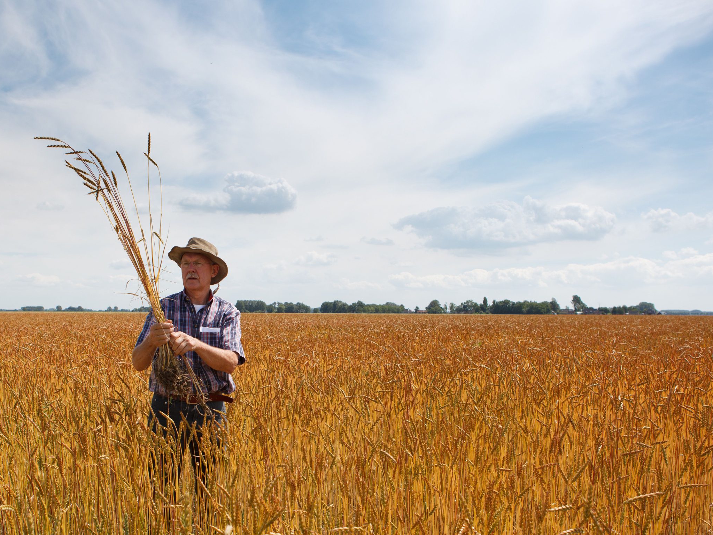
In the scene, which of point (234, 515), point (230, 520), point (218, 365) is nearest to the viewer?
point (230, 520)

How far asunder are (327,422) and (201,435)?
1.03 meters

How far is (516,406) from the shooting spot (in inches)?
160

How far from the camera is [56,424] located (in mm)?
2789

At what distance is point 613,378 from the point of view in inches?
213

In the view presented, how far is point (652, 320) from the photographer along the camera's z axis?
112ft

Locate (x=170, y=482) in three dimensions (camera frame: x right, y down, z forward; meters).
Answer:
(-0.88, 1.01, 2.13)

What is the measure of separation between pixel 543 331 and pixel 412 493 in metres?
14.1

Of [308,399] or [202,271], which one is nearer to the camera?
[202,271]

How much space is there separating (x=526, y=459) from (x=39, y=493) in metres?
2.68

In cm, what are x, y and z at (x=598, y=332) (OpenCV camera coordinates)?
(749, 204, 1475)

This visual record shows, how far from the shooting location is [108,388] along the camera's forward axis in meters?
4.41

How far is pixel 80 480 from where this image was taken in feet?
7.81

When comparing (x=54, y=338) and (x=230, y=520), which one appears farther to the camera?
(x=54, y=338)

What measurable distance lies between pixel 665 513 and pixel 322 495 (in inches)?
71.1

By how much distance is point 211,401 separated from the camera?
116 inches

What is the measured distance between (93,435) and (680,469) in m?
3.40

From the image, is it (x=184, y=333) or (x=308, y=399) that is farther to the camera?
(x=308, y=399)

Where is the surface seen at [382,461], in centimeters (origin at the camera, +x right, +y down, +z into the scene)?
(14, 105, 251)

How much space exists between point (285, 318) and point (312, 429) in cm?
2958

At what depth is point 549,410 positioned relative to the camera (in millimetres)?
4004

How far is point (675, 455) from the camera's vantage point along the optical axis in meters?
3.32

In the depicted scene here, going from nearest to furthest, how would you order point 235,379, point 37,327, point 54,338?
point 235,379, point 54,338, point 37,327
